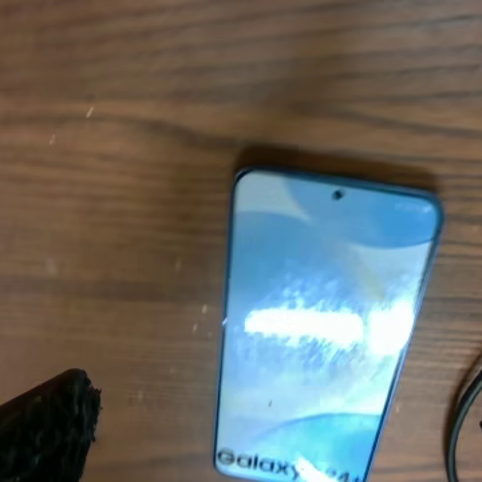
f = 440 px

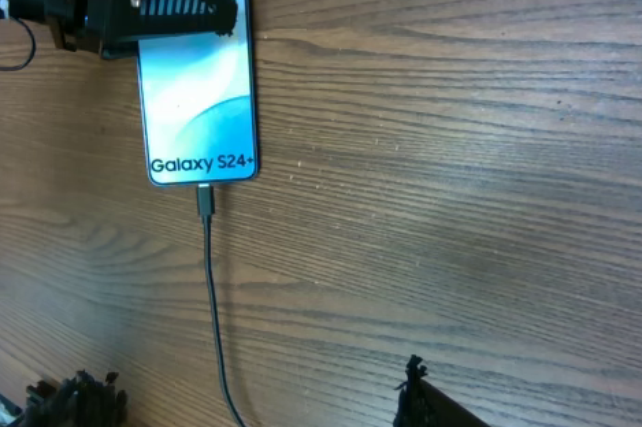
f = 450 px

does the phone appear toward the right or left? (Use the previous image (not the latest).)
Right.
